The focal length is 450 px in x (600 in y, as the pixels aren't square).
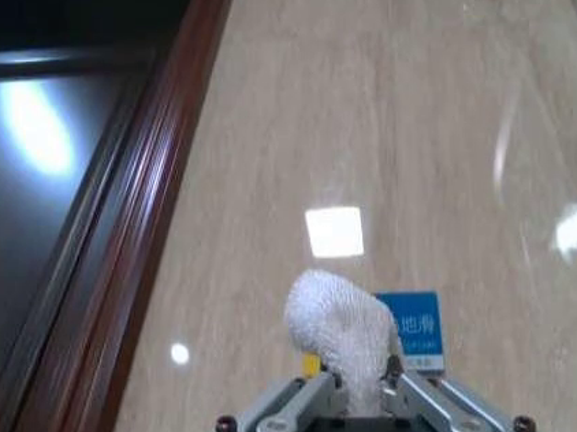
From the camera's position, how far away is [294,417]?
153 mm

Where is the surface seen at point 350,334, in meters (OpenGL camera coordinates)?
(0.028, -0.040, -0.198)

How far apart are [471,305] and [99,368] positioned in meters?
0.33

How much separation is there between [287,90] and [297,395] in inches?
17.54

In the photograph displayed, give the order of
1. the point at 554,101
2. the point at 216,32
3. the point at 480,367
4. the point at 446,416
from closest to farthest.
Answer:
1. the point at 446,416
2. the point at 480,367
3. the point at 554,101
4. the point at 216,32

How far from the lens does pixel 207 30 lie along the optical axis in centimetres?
66.2

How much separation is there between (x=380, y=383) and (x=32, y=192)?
0.69 meters

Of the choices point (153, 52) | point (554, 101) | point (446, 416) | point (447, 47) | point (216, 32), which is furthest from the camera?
point (153, 52)

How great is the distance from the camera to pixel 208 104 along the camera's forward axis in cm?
59.2

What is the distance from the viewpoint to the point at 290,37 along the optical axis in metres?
0.64

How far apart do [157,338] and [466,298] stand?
28.4cm

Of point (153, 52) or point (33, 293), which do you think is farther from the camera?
point (153, 52)

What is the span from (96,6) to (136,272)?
0.65 metres

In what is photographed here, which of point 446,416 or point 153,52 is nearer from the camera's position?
point 446,416

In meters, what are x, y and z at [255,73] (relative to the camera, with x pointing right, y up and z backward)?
(-0.044, 0.145, -0.611)

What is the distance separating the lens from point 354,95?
0.55 metres

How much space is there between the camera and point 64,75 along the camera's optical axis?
2.919 feet

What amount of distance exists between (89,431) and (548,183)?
1.492 ft

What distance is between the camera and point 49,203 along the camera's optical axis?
705 mm

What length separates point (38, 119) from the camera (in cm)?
82.5

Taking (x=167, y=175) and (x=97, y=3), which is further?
(x=97, y=3)

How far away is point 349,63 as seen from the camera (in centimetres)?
58.9

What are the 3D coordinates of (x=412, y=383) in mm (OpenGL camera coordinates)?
(50, -51, -175)
